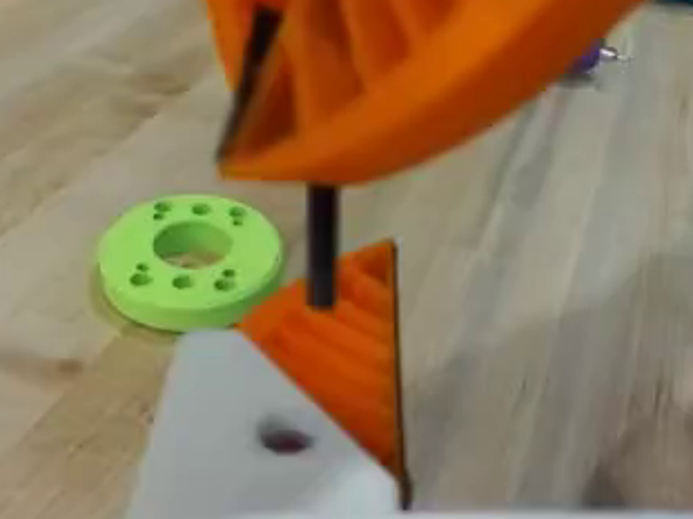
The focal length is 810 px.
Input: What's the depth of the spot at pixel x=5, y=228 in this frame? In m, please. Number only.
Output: 0.432
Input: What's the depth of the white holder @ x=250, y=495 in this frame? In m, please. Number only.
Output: 0.120
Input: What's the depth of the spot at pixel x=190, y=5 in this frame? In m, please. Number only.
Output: 0.668
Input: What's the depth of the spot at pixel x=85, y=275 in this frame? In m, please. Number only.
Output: 0.410
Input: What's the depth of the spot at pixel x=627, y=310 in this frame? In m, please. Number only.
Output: 0.424
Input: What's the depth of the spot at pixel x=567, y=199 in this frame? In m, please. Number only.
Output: 0.502
